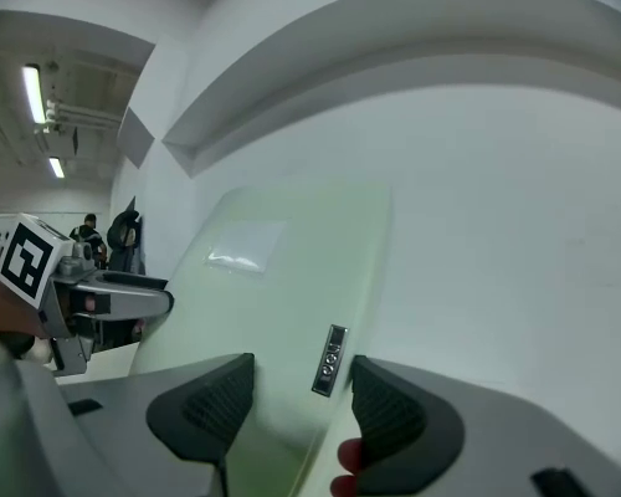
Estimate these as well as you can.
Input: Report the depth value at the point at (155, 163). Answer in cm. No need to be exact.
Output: About 63 cm from the camera.
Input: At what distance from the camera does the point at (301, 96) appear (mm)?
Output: It's roughly 432 mm from the lens.
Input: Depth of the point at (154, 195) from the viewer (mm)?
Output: 633 mm from the camera.
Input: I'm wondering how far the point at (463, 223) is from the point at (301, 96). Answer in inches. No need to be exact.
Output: They're about 19 in apart.
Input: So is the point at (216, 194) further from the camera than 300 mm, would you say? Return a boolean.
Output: True
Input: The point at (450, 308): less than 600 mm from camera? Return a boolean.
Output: True
